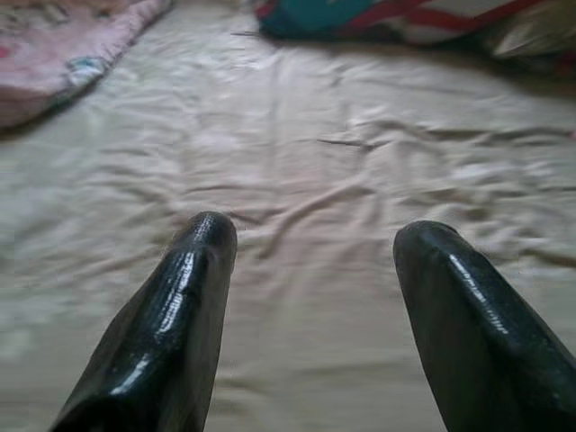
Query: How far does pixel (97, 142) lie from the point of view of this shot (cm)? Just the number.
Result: 53.9
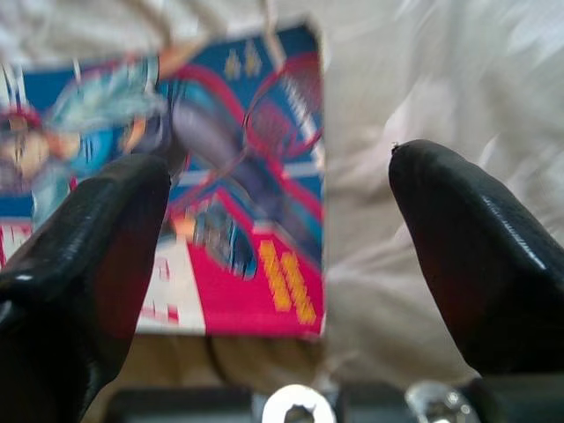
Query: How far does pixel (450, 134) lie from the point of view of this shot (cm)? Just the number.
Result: 17.3
